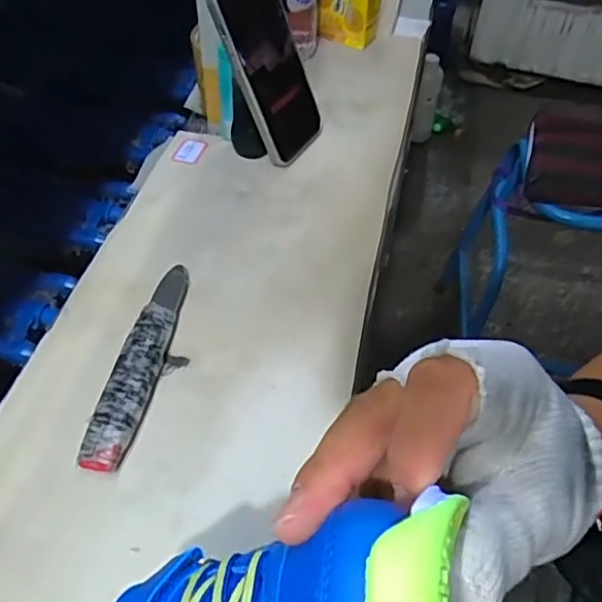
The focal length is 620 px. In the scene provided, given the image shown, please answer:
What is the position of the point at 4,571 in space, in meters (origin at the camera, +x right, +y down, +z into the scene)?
(-0.162, 0.148, 0.337)

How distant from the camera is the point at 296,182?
55.3cm

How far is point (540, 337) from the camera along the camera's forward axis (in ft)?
4.56

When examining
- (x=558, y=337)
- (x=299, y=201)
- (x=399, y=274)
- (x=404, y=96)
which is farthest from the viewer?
(x=399, y=274)

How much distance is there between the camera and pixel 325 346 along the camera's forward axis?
44.2 cm

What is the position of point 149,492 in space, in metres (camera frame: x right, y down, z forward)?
(-0.089, 0.113, 0.366)

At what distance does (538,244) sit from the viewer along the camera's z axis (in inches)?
58.26

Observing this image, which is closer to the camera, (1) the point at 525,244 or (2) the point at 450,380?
(2) the point at 450,380

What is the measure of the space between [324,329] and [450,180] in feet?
4.39

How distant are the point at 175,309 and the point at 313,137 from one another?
23.7 cm

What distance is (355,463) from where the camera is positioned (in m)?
0.20

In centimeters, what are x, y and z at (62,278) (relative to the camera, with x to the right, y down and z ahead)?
(-21.9, -2.0, 56.7)

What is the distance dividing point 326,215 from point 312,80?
7.63 inches

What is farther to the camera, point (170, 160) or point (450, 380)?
point (170, 160)

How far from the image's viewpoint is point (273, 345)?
44.1 centimetres

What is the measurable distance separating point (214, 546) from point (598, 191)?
2.610 ft

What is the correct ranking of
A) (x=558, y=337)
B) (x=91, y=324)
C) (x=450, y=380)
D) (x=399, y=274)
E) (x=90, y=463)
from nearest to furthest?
(x=450, y=380) → (x=90, y=463) → (x=91, y=324) → (x=558, y=337) → (x=399, y=274)

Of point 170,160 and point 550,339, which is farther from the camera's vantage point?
point 550,339

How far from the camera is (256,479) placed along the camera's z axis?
1.234 ft

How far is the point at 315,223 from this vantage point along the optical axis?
525mm

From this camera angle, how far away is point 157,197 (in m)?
0.54

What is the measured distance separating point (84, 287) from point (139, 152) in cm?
27.5

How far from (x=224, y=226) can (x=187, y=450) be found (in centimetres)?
21.0
